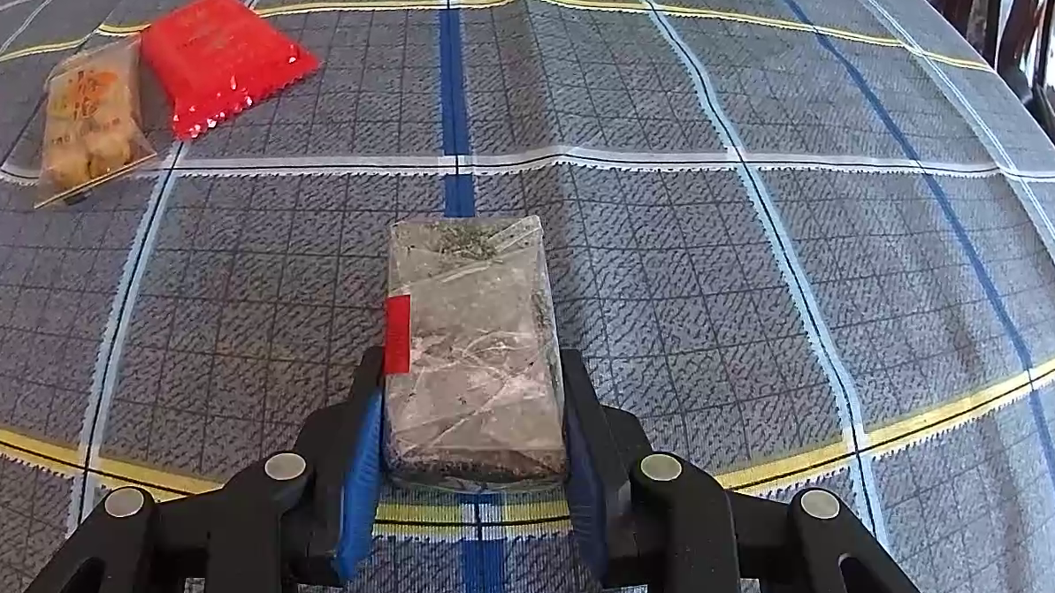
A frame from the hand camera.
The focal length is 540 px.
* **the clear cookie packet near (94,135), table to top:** 0.8 inches
